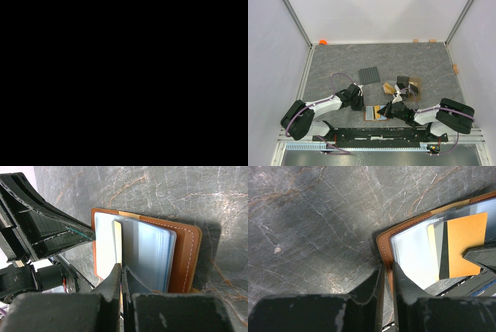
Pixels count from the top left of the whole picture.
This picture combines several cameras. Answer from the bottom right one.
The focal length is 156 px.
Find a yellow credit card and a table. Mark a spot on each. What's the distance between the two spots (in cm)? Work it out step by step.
Yellow credit card: pixel (465, 244), depth: about 16.0 cm
Table: pixel (307, 213), depth: about 9.9 cm
Difference across the image: about 13.3 cm
Depth difference = 16.0 - 9.9 = 6.1 cm
Total distance = sqrt(difference across the image^2 + depth difference^2) = sqrt(13.3^2 + 6.1^2) = 14.6 cm
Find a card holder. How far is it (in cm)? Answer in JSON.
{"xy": [383, 245], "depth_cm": 13.3}
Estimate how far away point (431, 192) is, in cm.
13.5
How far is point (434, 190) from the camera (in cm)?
13.5
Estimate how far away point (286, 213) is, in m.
0.094
